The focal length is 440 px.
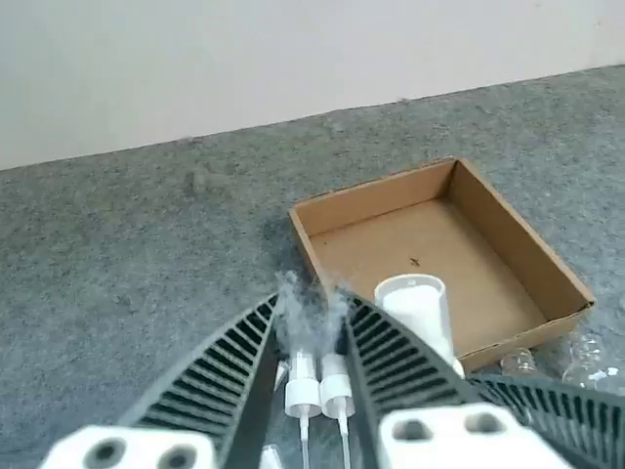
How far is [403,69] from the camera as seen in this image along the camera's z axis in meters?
0.470

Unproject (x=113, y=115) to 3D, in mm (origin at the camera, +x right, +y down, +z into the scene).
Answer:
(-196, -117, 439)

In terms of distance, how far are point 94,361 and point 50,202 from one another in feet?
0.603

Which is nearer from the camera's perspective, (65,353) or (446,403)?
(446,403)

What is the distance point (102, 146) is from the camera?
45.7 cm

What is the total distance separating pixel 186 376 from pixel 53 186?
41.3 cm

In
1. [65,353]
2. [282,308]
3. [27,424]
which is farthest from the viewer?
[65,353]

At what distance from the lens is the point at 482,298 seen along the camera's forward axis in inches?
12.70

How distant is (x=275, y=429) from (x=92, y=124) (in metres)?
0.344

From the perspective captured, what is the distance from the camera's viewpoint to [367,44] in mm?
444

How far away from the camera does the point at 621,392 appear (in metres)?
0.275

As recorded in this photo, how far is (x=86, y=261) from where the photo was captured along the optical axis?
36.7 centimetres

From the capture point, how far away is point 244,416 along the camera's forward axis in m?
0.088

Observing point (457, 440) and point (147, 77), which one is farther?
point (147, 77)

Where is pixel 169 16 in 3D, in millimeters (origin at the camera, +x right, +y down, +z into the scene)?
(-125, -191, 389)

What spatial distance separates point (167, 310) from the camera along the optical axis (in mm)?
332

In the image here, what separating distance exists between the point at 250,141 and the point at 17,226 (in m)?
0.229

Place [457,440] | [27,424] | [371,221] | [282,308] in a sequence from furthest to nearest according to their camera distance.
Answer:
[371,221], [27,424], [282,308], [457,440]

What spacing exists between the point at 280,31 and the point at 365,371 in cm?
39.3

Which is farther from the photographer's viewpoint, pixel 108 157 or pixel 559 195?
pixel 108 157

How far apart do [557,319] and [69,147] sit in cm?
46.3

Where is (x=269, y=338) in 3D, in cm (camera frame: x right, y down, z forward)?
(-1.1, 2.6, 11.1)

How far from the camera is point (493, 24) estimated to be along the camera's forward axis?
1.503 ft
